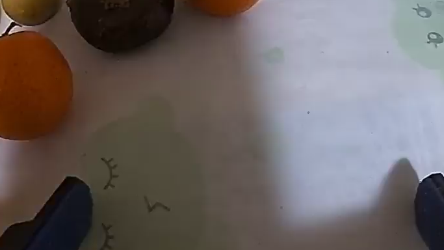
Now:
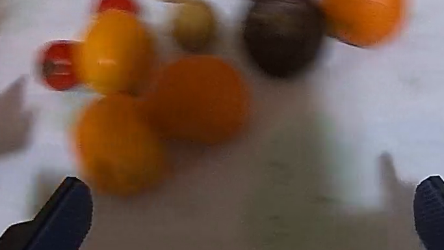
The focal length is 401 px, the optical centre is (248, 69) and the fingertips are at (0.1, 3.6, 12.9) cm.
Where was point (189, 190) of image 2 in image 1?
[18, 191]
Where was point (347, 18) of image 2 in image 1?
out of view
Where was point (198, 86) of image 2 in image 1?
[10, 68]
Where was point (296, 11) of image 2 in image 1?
out of view
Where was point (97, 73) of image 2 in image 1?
out of view
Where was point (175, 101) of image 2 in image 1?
out of view
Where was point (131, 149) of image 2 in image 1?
out of view
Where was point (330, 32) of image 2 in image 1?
out of view
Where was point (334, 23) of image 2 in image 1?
out of view
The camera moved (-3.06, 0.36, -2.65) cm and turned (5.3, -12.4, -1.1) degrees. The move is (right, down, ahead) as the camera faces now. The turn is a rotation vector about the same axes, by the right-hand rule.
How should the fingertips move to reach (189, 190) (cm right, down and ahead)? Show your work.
Match in image 1: (18, 191)
Lens distortion: too large to triangulate
Estimated depth ≈ 15.1 cm
Right of the camera ≈ -2.3 cm
Down from the camera ≈ 4.7 cm
From the fingertips = (right, down, depth) - fingertips = (-2.3, 4.7, 15.1) - (0.1, 3.6, 12.9) = (-2.4, 1.1, 2.2) cm
Between the fingers? no
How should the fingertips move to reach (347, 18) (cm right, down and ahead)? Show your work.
Match in image 1: out of view, so can't triangulate
Estimated depth ≈ 16.7 cm
Right of the camera = (x - centre x) · depth / focal length = (347 - 248) · 16.7 / 401 = 4.1 cm
Down from the camera = (y - centre y) · depth / focal length = (18 - 69) · 16.7 / 401 = -2.1 cm
From the fingertips = (right, down, depth) - fingertips = (4.1, -2.1, 16.7) - (0.1, 3.6, 12.9) = (4.0, -5.7, 3.8) cm
Between the fingers? no
